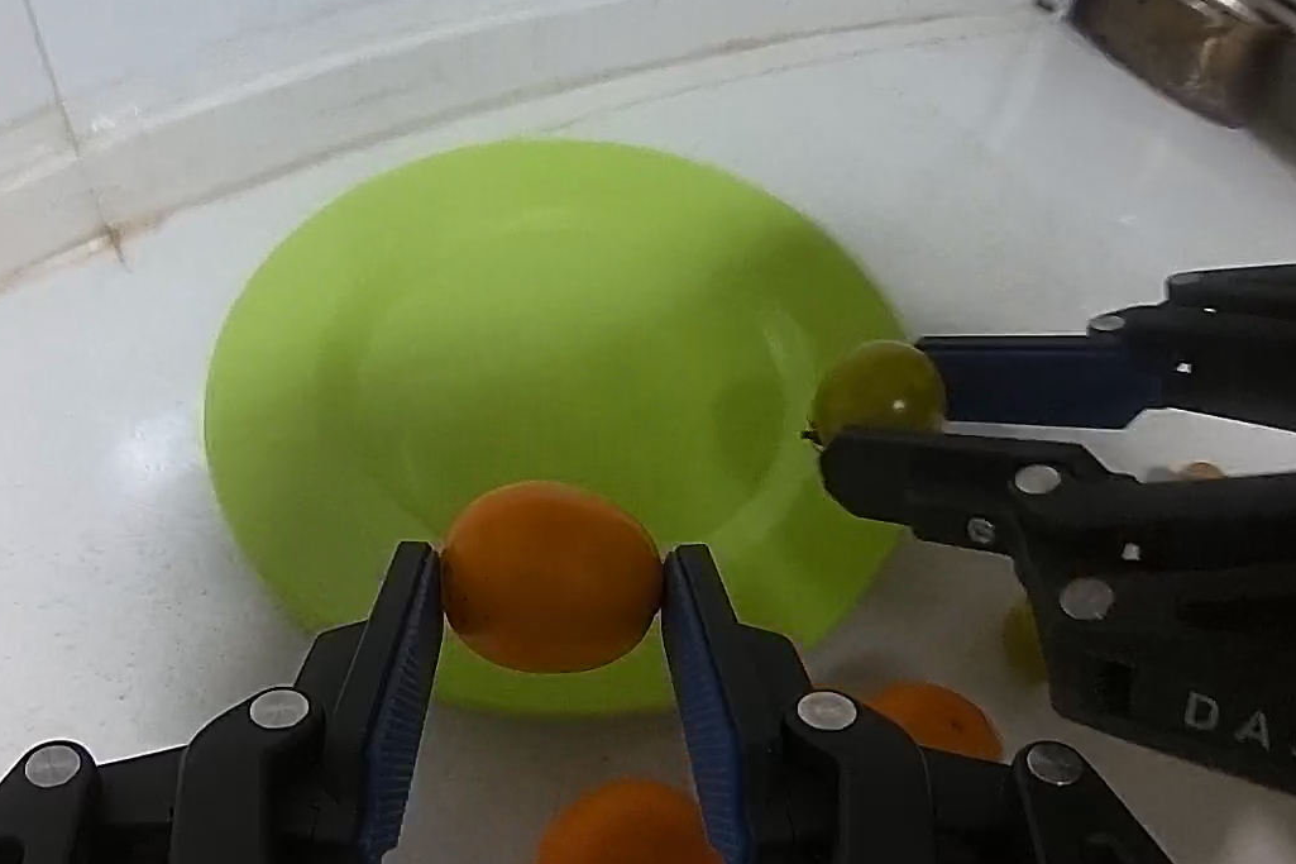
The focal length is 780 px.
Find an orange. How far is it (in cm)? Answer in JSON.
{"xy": [549, 580], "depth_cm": 10.4}
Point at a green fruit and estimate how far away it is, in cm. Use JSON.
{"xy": [886, 385], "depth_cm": 13.6}
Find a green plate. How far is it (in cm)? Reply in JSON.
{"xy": [620, 323], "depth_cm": 25.5}
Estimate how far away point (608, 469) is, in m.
0.219
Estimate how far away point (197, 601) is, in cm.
19.1
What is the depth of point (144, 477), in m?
0.216
